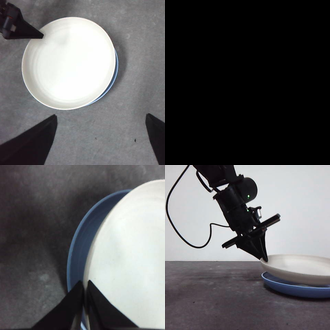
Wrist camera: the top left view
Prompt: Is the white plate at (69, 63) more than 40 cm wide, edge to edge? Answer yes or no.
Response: No.

